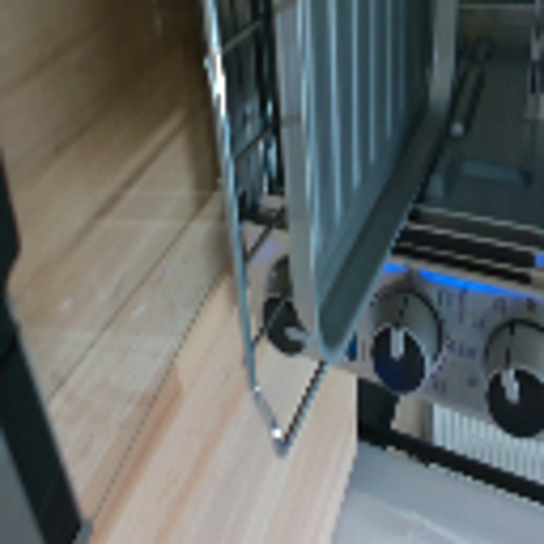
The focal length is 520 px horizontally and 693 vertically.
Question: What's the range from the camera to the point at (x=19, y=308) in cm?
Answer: 19.0 cm

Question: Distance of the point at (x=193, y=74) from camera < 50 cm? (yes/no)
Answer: Yes

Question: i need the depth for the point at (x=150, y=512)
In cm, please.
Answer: 29.5 cm

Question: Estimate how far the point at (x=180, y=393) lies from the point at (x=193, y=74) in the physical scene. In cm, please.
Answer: 13.5 cm

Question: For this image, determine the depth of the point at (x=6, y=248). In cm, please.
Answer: 17.8 cm

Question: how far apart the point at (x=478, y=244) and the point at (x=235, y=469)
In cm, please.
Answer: 21.0 cm

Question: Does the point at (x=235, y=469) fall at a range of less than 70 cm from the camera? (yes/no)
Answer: Yes

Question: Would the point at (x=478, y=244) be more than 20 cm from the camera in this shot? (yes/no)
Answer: Yes

